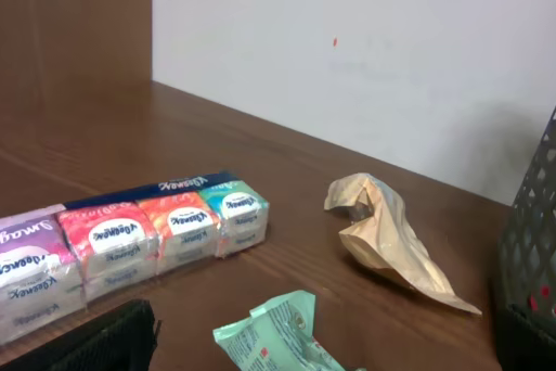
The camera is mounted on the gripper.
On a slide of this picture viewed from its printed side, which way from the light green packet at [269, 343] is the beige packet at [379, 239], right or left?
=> right
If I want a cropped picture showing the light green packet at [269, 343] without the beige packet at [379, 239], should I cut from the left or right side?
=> right
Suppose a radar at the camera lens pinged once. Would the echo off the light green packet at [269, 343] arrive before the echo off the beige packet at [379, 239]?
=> yes
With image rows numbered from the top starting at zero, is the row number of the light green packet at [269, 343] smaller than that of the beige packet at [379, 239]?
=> no
